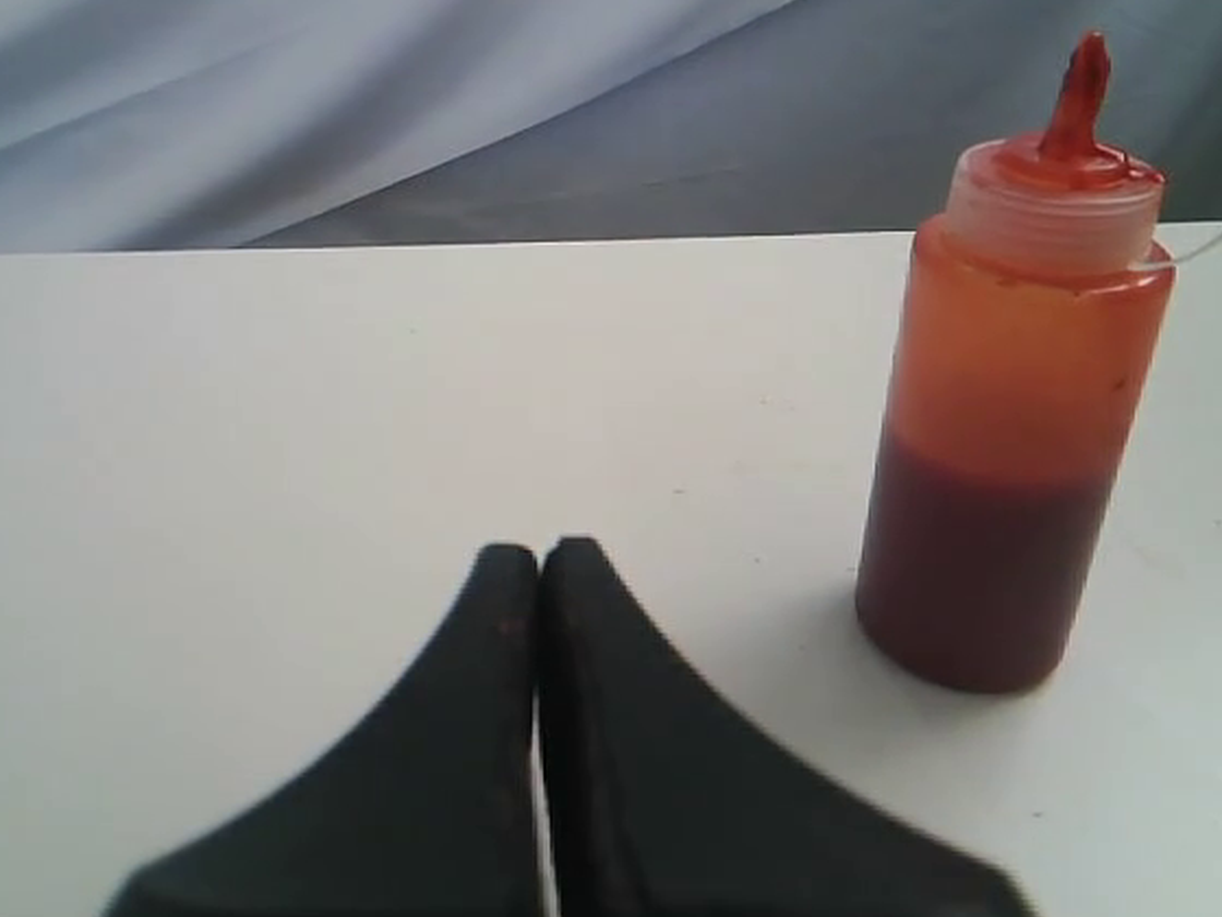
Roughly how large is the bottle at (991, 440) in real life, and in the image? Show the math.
Actual size ~ 20.5 cm
Edge pixels: (922, 676), (1106, 50)
Size in the image = sqrt((1106 - 922)**2 + (676 - 50)**2) = 652 px
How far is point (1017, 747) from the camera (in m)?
0.343
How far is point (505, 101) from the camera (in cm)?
110.4
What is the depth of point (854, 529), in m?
0.437
